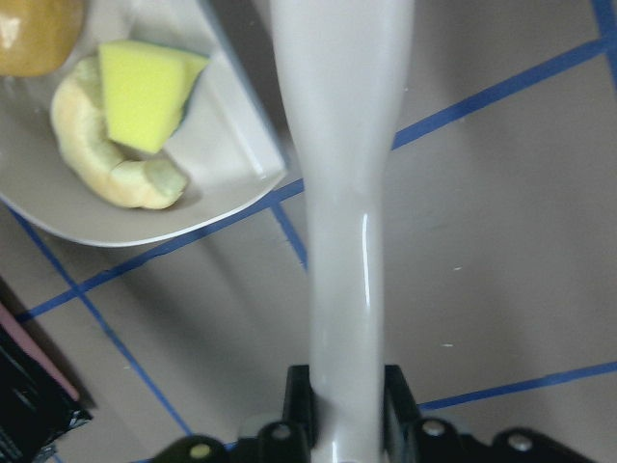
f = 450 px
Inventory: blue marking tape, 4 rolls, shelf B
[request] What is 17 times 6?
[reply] 17 times 6 is 102.
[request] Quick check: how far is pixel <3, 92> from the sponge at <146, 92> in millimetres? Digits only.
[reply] 116
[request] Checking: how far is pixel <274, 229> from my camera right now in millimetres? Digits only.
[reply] 364
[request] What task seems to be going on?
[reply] A gripper is holding a long, glossy white object above a surface marked with blue lines.
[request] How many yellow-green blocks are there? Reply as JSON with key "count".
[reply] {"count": 1}
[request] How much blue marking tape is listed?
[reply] The inventory lists 4 rolls of blue marking tape.
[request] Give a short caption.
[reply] Gripper with glossy white object
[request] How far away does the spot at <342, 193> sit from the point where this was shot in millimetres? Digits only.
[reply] 127
